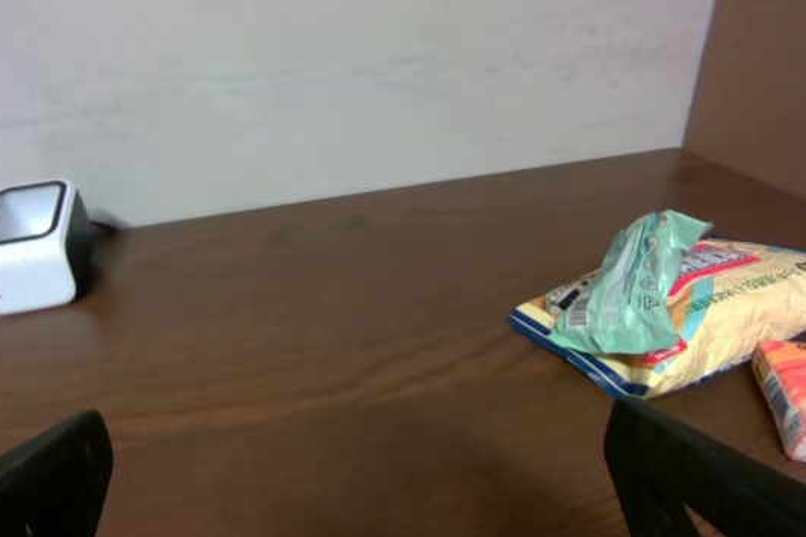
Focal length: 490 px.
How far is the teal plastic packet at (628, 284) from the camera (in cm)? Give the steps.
Physical size ≈ 9.3 cm
Edges: (609, 353), (650, 213)
Size in the image = √((650 - 609)² + (353 - 213)²) = 146 px
Distance = focal length · physical size / size in the image = 490 · 9.3 / 146 = 31.2 cm
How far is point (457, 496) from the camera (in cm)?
25.8
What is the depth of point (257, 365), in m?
0.357
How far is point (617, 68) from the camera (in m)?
0.589
